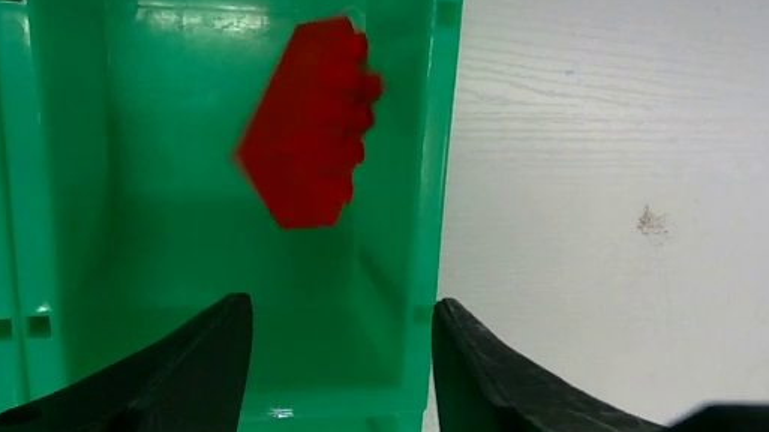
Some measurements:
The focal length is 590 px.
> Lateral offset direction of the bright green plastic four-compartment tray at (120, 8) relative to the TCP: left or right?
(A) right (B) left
B
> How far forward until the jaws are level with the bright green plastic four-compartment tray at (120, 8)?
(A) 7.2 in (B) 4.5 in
B
